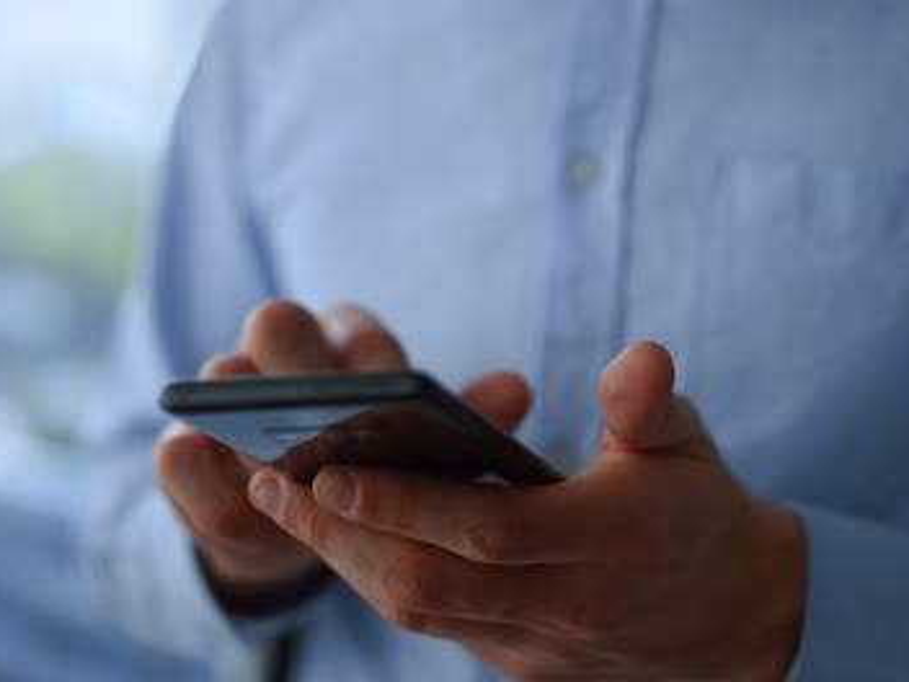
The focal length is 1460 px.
How far off is the black smartphone near column 352, row 424 from whoever took this picture? [centimetres] No need to be exact.
Answer:
38 cm
